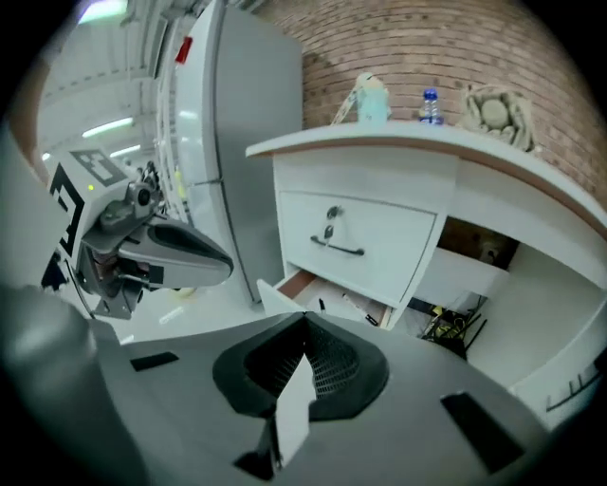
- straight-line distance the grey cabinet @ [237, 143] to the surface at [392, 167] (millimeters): 532
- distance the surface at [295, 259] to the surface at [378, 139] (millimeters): 321
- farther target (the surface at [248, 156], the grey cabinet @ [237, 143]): grey cabinet @ [237, 143]
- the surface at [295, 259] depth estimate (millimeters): 386
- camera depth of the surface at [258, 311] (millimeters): 752
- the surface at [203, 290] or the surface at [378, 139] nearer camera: surface at [378, 139]
